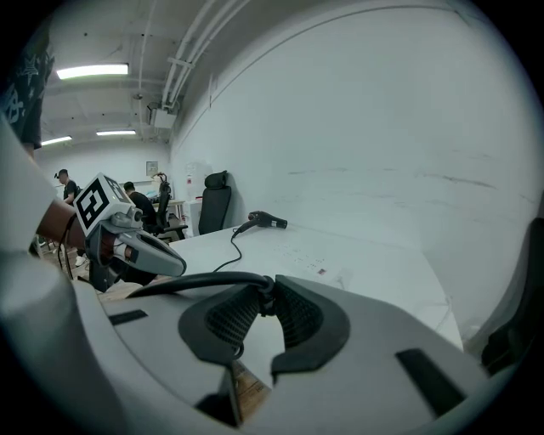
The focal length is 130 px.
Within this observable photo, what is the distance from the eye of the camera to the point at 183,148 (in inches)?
90.80

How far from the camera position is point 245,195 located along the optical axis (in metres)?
1.02

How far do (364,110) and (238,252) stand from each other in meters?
0.79

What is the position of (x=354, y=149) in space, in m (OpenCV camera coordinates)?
(0.363, -0.285, 0.465)

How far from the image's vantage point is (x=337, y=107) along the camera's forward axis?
0.46 metres

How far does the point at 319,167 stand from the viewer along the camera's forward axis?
59.0 cm

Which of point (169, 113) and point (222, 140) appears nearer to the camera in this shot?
point (222, 140)

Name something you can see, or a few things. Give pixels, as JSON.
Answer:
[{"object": "cord", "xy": [205, 280]}]

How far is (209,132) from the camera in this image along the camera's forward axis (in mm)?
1356

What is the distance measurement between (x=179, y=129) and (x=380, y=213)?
4.02 m

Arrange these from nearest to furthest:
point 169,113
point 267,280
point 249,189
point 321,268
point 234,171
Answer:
1. point 267,280
2. point 321,268
3. point 249,189
4. point 234,171
5. point 169,113

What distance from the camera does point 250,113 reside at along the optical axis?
2.785 feet

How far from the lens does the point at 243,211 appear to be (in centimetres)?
107.1

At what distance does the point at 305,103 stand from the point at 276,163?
1.280 ft

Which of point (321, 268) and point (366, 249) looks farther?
point (366, 249)

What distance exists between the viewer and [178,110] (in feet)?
7.34

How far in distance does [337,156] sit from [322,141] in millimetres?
113

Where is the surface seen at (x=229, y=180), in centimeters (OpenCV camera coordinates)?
(-38.0, -31.8, 114.9)
